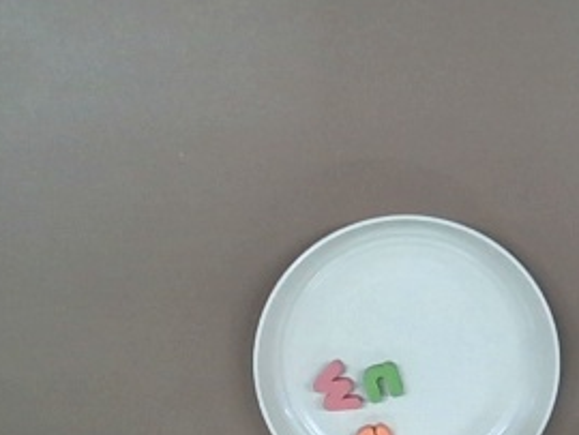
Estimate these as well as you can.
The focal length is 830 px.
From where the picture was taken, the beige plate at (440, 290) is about 53.7 centimetres away.
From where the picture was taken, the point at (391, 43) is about 53.4 centimetres away.
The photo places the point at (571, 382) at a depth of 53.3 centimetres.
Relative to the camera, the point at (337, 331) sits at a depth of 54.9 centimetres.
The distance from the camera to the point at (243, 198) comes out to 55.7 centimetres.
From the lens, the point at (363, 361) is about 54.9 centimetres away.
